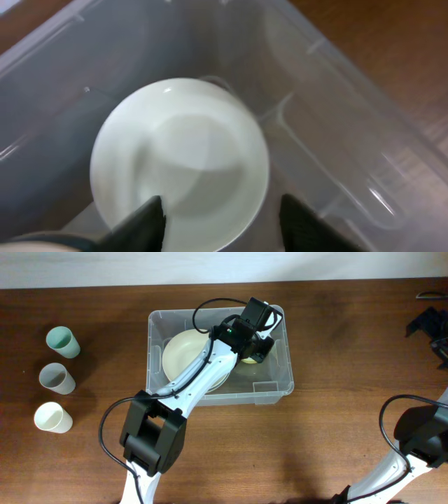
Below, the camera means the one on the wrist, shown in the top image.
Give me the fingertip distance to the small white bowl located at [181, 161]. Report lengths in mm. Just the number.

110

